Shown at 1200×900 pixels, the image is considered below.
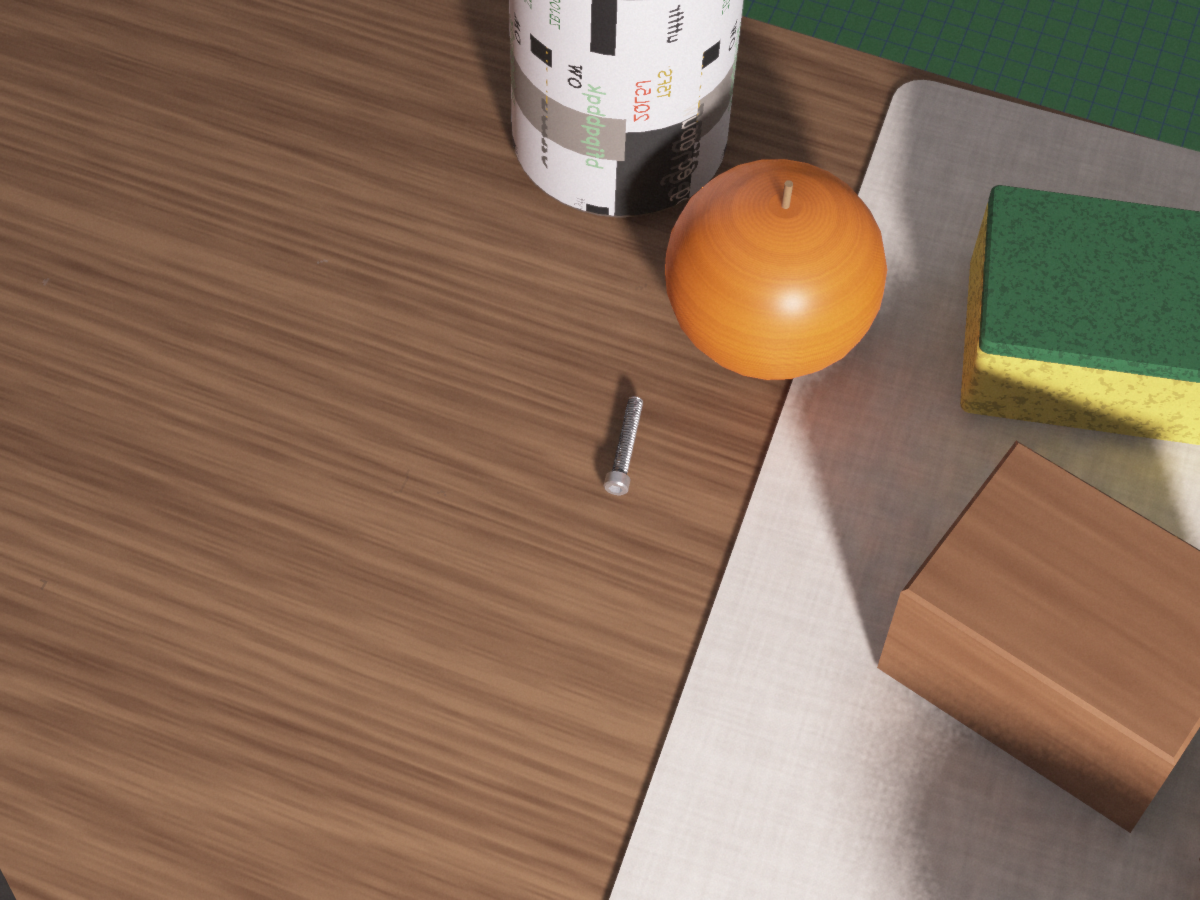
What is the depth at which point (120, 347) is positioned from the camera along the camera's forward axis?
65.2 centimetres

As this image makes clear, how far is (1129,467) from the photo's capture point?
0.634 m

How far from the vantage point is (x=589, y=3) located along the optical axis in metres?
0.597

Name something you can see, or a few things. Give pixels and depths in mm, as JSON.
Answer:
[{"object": "block", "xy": [1059, 634], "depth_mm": 546}]

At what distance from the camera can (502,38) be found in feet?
2.382

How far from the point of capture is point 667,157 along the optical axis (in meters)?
0.658

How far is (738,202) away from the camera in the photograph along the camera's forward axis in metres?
0.608

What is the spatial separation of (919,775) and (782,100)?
0.256 meters

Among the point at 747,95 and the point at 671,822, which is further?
the point at 747,95

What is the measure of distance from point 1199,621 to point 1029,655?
0.159 feet

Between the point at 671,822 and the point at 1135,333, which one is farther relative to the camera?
the point at 1135,333

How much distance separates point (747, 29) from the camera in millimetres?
731

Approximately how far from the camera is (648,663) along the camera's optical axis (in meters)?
0.596

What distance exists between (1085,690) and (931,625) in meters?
0.045

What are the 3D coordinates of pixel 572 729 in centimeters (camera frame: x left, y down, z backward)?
(0.8, 8.0, -58.5)

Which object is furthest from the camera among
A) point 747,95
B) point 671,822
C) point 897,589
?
point 747,95

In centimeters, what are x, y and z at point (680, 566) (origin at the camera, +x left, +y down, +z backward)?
(-2.4, 3.5, -61.4)

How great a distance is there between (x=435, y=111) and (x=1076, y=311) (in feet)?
0.768
